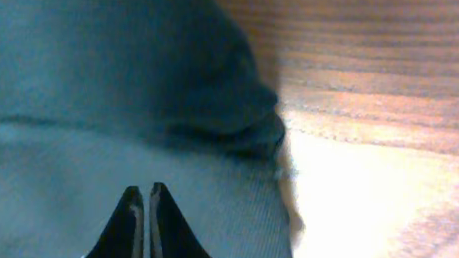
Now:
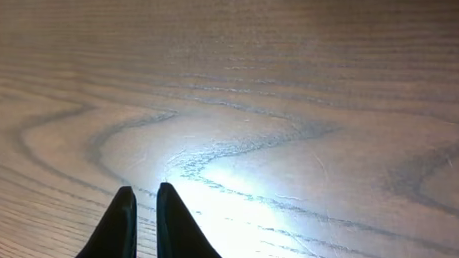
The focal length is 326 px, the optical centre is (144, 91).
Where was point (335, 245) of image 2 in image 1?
out of view
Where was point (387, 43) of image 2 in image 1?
[413, 27]
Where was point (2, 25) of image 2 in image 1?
out of view
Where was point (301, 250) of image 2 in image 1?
out of view
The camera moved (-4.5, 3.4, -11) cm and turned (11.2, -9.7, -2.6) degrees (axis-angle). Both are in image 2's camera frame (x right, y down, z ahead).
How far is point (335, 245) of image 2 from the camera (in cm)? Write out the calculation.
Same point in image 1: out of view, so can't triangulate
Depth ≈ 22.2 cm
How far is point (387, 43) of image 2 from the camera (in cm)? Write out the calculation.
Same point in image 1: (413, 27)
Lens distortion: too large to triangulate
Depth ≈ 20.6 cm
